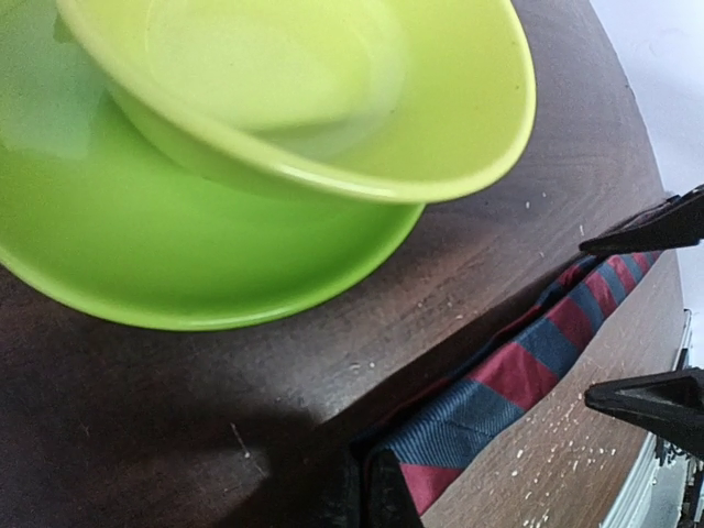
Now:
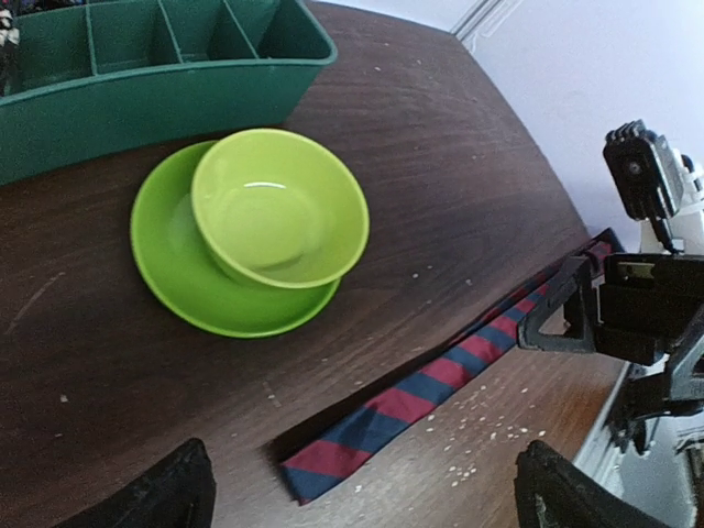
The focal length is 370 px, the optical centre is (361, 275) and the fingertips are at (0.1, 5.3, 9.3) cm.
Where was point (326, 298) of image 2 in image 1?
[399, 233]
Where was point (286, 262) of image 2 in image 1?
[314, 124]
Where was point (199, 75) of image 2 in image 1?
out of view
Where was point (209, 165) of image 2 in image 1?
out of view
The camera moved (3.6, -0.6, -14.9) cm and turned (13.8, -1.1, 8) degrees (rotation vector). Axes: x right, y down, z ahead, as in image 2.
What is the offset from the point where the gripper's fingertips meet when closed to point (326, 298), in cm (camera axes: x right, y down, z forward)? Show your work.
In image 1: (399, 233)
Lens distortion: small
Corrected for the turn = (399, 233) rotated by (-13.8, 1.1, -8) degrees = (406, 317)
Shift in x = 406 - 326 = 80 px
Pixels from centre = 406 - 361 = 45 px
Depth = (focal length * move right - pixels from centre * move ahead) / shift = (370 * 3.6 - 45 * (-14.9)) / 80 = (1332 - (-670.5)) / 80 = 2002.5 / 80 = 25.0 cm
Right of the camera = (x - centre x) * depth / focal length = (326 - 361) * 25.0 / 370 = -2.4 cm
Down from the camera = (y - centre y) * depth / focal length = (298 - 275) * 25.0 / 370 = 1.6 cm
From the fingertips = (right, down, depth) - fingertips = (-2.4, 1.6, 25.0) - (0.1, 5.3, 9.3) = (-2.5, -3.7, 15.7) cm
Between the fingers? no
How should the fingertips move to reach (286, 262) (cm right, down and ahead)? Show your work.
In image 1: (314, 124)
Lens distortion: too large to triangulate
Depth by eye: about 24.8 cm
Right of the camera = (x - centre x) * depth / focal length = (286 - 361) * 24.8 / 370 = -5.0 cm
Down from the camera = (y - centre y) * depth / focal length = (262 - 275) * 24.8 / 370 = -0.9 cm
From the fingertips = (right, down, depth) - fingertips = (-5.0, -0.9, 24.8) - (0.1, 5.3, 9.3) = (-5.1, -6.2, 15.5) cm
Between the fingers? no
